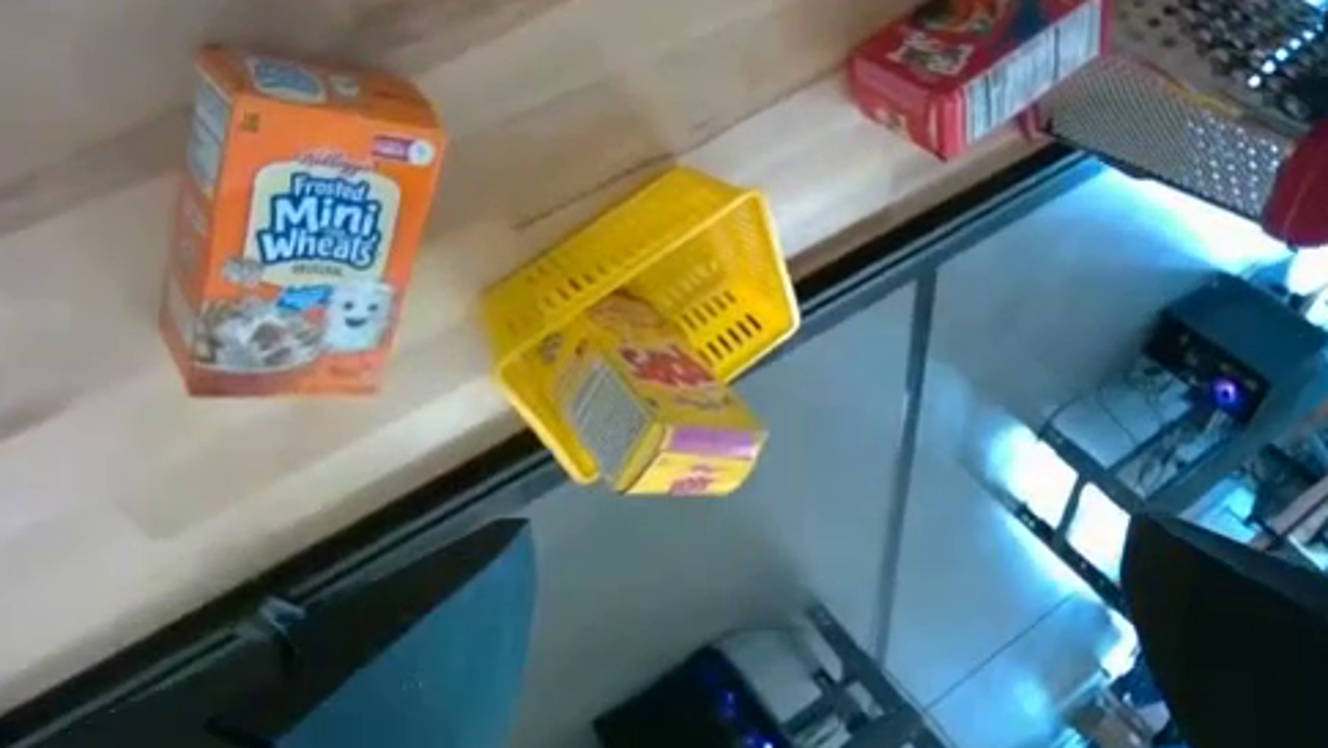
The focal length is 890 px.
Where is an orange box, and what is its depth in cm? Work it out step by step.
Location: (302, 215)
Endpoints: (276, 395), (327, 64)
Span in the image = sqrt((327 - 276)^2 + (395 - 64)^2) = 335 px
True span: about 12.7 cm
Depth = focal length * true span / span in the image = 890 * 12.7 / 335 = 33.7 cm
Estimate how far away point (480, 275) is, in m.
0.43
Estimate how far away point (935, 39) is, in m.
0.47
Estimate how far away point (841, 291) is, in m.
0.58
